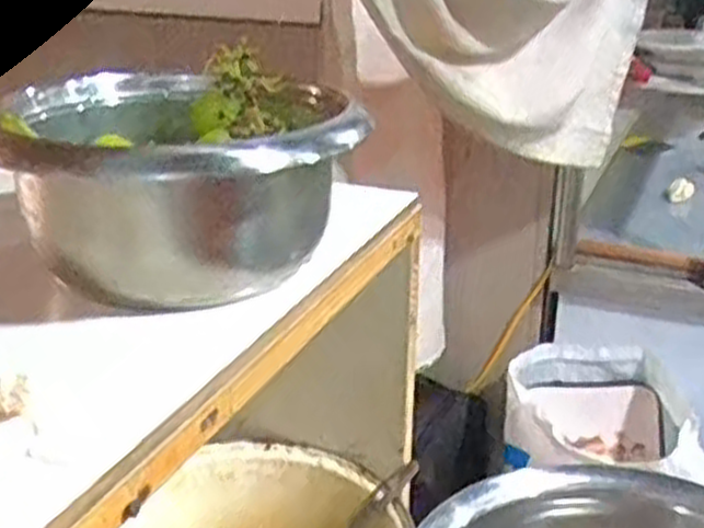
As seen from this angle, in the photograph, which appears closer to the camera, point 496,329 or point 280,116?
point 280,116

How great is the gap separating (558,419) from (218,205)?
1.259m

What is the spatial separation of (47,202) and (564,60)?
43.31 inches

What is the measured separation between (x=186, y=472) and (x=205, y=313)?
291mm

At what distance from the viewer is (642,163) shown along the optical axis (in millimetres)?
2114

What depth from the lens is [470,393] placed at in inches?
66.99

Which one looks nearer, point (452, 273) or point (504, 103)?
point (504, 103)

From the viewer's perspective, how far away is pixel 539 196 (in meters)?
1.582

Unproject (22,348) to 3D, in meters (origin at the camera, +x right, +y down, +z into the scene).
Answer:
(-0.141, 0.036, 0.382)

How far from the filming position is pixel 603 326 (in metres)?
1.610

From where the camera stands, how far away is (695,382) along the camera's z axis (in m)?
1.552

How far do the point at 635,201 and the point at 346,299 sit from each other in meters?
1.807

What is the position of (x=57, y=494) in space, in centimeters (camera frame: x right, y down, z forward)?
(-10.0, 7.8, 30.3)

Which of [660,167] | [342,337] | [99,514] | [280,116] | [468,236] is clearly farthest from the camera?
[660,167]

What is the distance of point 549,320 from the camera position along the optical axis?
1655 mm

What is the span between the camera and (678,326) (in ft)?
5.076

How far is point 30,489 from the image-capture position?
303mm

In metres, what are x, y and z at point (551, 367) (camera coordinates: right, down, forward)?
(0.379, 0.197, 1.662)

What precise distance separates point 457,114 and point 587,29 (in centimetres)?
38.1

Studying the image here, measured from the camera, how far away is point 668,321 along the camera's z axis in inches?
61.08

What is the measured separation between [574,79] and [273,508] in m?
0.920

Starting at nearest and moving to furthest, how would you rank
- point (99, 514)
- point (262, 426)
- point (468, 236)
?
point (99, 514) < point (262, 426) < point (468, 236)

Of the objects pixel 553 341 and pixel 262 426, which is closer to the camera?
pixel 262 426
